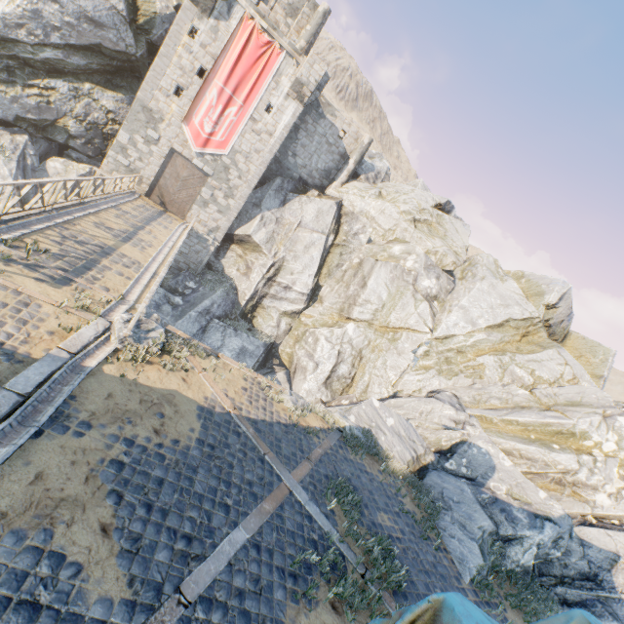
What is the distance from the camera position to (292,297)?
981 inches

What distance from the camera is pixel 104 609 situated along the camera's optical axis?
365cm

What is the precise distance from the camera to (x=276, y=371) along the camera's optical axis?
2253 centimetres

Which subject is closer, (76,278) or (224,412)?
(224,412)

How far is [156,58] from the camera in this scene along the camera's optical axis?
1967cm

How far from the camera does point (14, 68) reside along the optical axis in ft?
60.2

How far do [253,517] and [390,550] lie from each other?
358cm

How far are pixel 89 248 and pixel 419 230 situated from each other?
2369cm

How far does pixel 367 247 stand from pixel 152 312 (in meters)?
20.3

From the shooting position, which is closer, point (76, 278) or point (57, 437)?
point (57, 437)

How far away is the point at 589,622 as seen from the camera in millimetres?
3768

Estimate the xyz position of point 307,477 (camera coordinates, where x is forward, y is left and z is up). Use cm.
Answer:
(783, 11, -415)

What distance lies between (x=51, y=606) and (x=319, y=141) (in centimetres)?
2953

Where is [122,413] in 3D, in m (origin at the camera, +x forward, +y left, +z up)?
(6.05, 3.68, -1.98)

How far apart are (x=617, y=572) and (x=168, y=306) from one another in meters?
25.6

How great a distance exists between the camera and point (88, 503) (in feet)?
14.6

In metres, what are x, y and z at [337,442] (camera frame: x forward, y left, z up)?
(10.18, -0.84, -4.25)

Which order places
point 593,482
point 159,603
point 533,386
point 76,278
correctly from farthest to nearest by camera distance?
1. point 533,386
2. point 593,482
3. point 76,278
4. point 159,603

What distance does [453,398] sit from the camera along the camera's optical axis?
56.7 ft

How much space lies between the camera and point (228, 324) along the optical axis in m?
23.1

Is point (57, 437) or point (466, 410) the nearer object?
point (57, 437)

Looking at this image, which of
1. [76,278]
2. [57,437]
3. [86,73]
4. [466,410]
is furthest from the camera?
[86,73]

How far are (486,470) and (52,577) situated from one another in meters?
13.8
